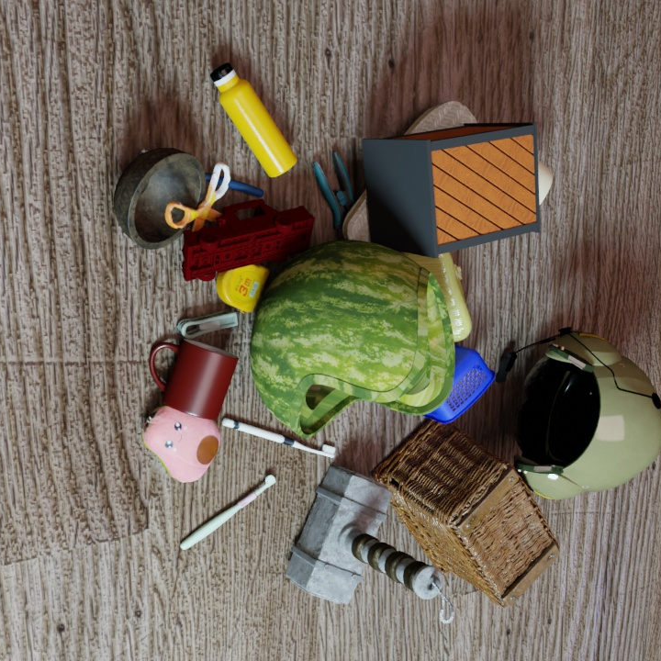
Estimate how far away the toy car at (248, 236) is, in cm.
104.1
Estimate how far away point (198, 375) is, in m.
1.02
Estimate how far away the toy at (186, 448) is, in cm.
106.9
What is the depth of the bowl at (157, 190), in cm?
97.8
